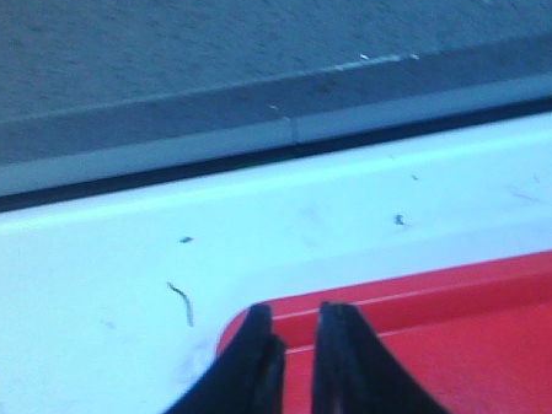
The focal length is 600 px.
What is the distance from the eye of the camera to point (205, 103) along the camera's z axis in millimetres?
366

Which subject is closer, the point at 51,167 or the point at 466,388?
the point at 466,388

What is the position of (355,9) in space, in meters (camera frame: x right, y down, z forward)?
(0.050, -0.124, 0.376)

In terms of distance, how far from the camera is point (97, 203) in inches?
17.31

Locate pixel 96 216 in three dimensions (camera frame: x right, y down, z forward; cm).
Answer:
(-12.7, 0.7, 43.6)

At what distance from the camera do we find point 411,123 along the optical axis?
44.0cm

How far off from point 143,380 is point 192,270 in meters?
0.076

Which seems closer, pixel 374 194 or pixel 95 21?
pixel 95 21

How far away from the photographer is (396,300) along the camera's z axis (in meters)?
0.357

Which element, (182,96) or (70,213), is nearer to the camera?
(182,96)

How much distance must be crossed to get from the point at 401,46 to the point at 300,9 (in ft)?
0.225

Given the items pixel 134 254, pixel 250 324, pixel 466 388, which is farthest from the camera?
pixel 134 254

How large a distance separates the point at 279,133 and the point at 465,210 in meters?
0.140

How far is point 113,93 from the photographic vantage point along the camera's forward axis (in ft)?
1.184

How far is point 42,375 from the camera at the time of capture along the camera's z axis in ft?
1.268

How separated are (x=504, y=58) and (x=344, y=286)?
172 millimetres

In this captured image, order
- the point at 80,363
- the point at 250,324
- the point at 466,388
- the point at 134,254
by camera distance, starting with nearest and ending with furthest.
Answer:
1. the point at 250,324
2. the point at 466,388
3. the point at 80,363
4. the point at 134,254

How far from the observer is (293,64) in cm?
36.1

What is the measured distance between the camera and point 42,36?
0.387 metres

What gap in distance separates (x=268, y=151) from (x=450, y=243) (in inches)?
5.69

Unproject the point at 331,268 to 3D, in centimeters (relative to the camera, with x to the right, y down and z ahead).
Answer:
(3.7, 4.1, 40.3)

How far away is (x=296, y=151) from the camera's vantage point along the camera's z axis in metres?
0.448

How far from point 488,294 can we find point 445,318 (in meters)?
0.031
